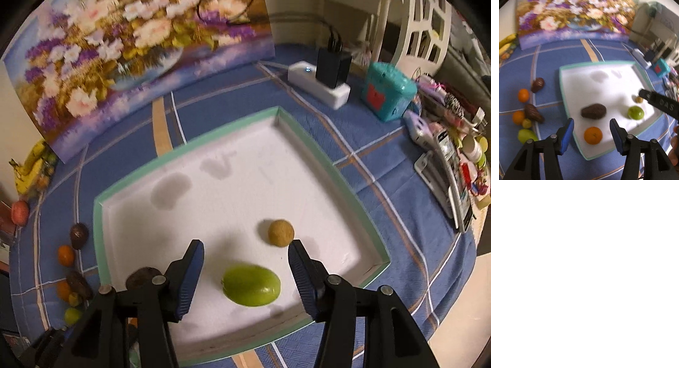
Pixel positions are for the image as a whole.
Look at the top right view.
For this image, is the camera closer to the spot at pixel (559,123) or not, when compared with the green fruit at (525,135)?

no

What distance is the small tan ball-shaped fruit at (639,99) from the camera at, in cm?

22.0 centimetres

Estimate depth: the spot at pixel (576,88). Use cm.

22.1 centimetres

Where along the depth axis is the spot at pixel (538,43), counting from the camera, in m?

0.293 metres

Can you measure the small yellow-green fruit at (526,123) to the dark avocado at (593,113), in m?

0.152 metres

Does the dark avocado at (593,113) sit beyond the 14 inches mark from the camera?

no

